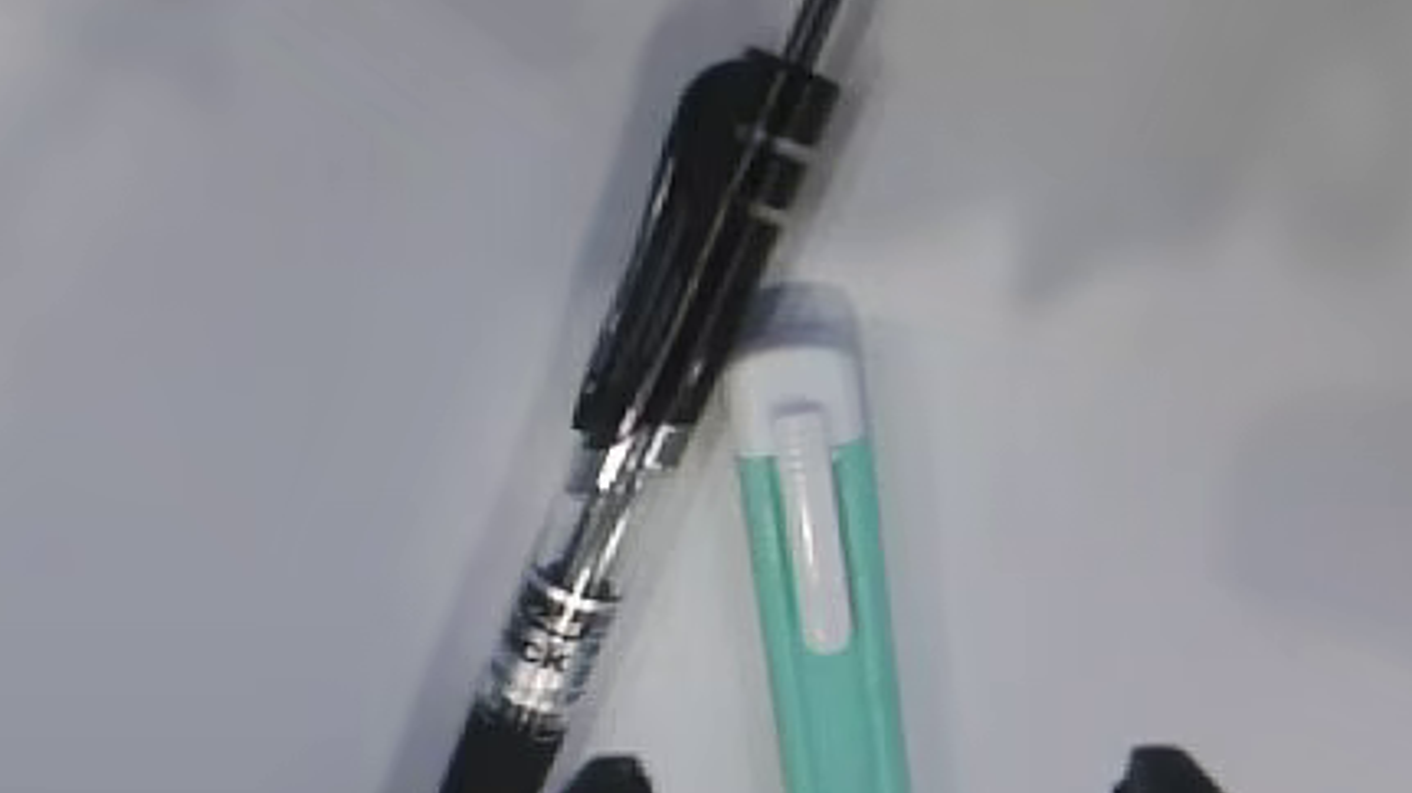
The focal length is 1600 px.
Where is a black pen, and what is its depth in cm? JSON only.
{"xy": [748, 122], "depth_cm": 17.6}
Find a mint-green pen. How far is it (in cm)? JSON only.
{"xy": [794, 385], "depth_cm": 18.2}
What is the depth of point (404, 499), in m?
0.19
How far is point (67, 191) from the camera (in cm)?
17.9
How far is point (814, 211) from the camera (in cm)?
18.8
